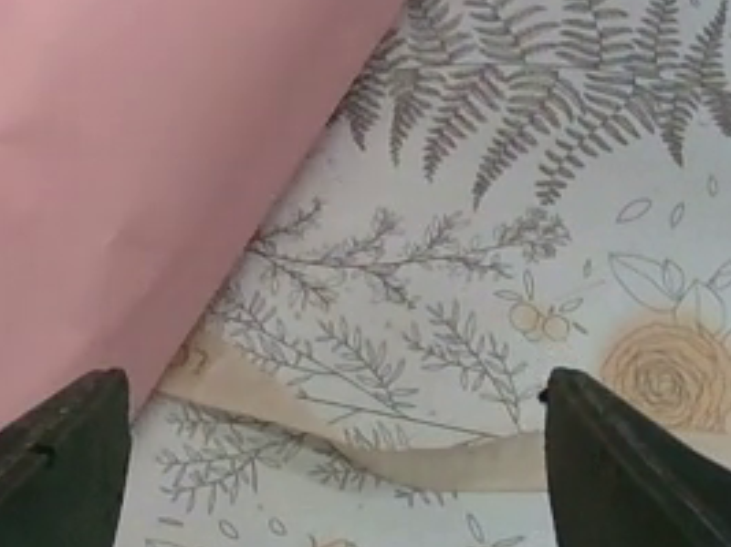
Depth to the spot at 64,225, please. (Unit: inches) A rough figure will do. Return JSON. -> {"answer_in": 11}
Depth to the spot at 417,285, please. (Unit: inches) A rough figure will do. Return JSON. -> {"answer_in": 14}
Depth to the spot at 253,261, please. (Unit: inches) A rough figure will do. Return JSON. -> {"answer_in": 14}
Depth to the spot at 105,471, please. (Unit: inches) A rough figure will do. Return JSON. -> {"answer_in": 5}
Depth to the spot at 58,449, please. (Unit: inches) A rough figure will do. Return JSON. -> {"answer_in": 5}
